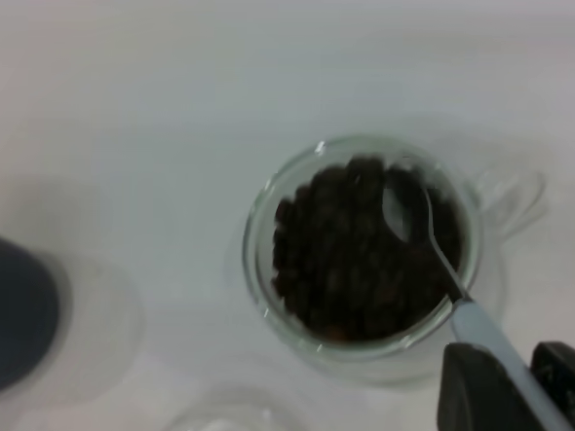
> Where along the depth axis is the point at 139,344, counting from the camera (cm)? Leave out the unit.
31.3
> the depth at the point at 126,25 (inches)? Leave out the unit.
16.2
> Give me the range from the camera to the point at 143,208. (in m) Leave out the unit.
0.346
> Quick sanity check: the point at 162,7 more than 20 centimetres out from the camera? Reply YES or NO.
YES.
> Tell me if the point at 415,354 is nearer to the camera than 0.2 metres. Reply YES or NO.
NO.
